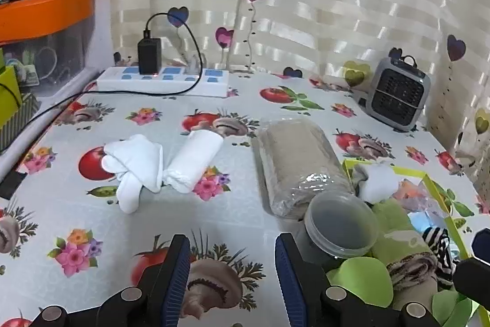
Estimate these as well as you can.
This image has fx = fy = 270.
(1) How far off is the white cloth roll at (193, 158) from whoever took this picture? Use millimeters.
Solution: Looks like 320 mm.
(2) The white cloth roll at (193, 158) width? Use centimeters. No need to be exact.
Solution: 4 cm, roughly.
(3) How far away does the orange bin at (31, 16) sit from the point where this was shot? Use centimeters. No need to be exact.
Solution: The depth is 33 cm.
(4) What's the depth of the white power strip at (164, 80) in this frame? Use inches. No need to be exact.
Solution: Around 18 in.
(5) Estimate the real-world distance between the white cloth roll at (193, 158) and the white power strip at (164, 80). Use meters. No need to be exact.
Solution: About 0.23 m.
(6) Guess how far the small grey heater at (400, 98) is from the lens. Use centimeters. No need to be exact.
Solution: I'd say 45 cm.
